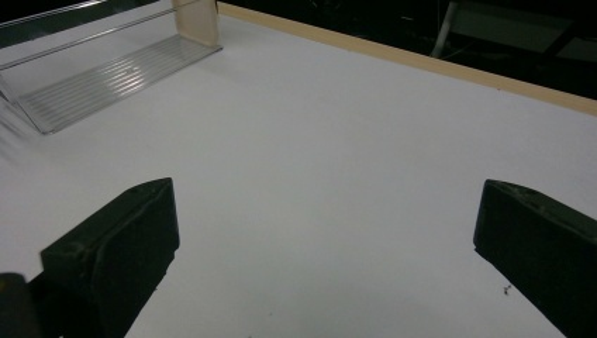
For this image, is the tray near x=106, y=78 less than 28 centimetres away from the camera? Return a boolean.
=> false
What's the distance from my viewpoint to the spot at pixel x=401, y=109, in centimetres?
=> Its depth is about 34.1 centimetres.
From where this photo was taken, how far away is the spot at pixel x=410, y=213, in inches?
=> Maybe 9.5 inches.
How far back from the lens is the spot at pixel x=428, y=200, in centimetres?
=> Approximately 25.0 centimetres.
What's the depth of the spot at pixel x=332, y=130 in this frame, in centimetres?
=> 31.3 centimetres from the camera.
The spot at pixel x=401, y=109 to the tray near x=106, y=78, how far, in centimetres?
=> It comes to 35.9 centimetres.
